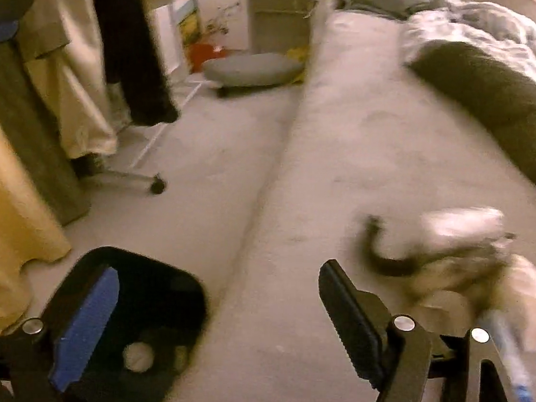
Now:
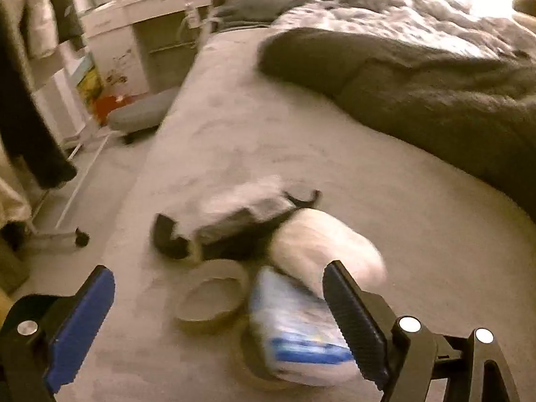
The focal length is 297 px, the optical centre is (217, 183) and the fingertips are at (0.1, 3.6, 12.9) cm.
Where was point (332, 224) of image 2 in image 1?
out of view
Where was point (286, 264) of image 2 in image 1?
[513, 310]
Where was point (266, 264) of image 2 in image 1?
[494, 306]
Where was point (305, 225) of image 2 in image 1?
[528, 275]
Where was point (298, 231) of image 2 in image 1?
[524, 280]
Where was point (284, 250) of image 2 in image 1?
[516, 297]
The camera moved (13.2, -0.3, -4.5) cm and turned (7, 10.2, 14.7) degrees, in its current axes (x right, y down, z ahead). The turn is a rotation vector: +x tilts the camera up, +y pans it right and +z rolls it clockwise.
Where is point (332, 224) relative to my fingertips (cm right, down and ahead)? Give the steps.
In image 1: out of view, so can't triangulate
Estimated depth ≈ 17.1 cm
Right of the camera ≈ 7.0 cm
Down from the camera ≈ 2.5 cm
From the fingertips = (right, down, depth) - fingertips = (7.0, 2.5, 17.1) - (0.1, 3.6, 12.9) = (6.9, -1.1, 4.2) cm
Would closing now pinch that exact spot? no
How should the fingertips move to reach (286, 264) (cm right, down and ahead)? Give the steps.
In image 1: (513, 310)
Lens distortion: too large to triangulate
Estimated depth ≈ 16.5 cm
Right of the camera ≈ 4.0 cm
Down from the camera ≈ 4.7 cm
From the fingertips = (right, down, depth) - fingertips = (4.0, 4.7, 16.5) - (0.1, 3.6, 12.9) = (3.9, 1.1, 3.6) cm
Would closing now pinch that exact spot? no
